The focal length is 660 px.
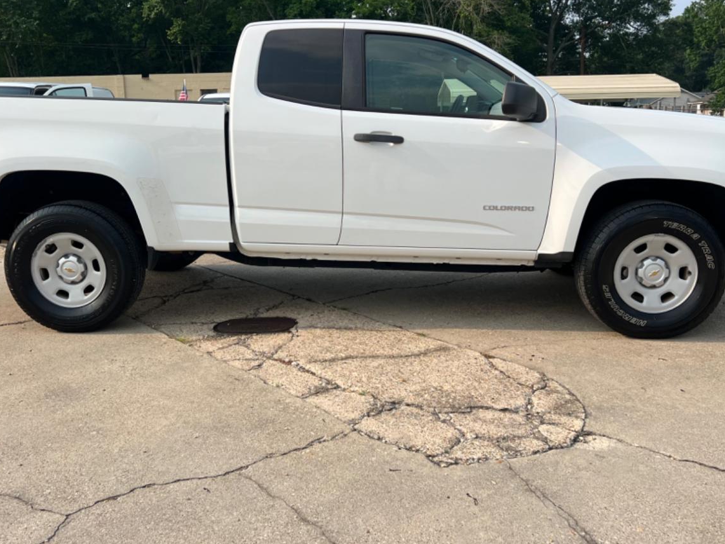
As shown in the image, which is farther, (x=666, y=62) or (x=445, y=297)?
(x=666, y=62)

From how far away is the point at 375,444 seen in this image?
3154 millimetres

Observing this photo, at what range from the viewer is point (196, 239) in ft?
14.9

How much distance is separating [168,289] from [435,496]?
3.80 meters

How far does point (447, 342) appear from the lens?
451 centimetres

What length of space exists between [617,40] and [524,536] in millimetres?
64559

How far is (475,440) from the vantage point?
3198 millimetres

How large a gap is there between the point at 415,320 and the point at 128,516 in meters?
2.80

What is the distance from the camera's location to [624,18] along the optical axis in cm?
5820

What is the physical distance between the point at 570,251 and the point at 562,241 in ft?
0.31

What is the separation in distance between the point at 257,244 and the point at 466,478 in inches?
90.7

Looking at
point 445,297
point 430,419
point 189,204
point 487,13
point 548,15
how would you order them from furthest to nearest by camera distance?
point 548,15 → point 487,13 → point 445,297 → point 189,204 → point 430,419

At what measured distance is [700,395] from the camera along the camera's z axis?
374 cm

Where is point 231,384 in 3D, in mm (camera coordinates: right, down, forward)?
(-754, 648, 3809)

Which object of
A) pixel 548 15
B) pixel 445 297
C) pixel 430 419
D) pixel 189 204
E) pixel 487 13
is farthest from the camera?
pixel 548 15

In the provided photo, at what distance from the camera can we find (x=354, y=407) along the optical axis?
11.6 feet

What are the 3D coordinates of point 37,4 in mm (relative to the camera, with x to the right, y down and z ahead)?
(-22307, -18350, 44062)

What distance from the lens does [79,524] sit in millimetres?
2538

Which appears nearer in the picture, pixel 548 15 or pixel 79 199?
pixel 79 199

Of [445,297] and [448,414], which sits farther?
[445,297]

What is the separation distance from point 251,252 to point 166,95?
4102 cm

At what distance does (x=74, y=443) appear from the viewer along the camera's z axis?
3.14 m

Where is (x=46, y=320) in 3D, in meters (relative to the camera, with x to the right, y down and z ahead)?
(-2.21, 0.34, 4.56)
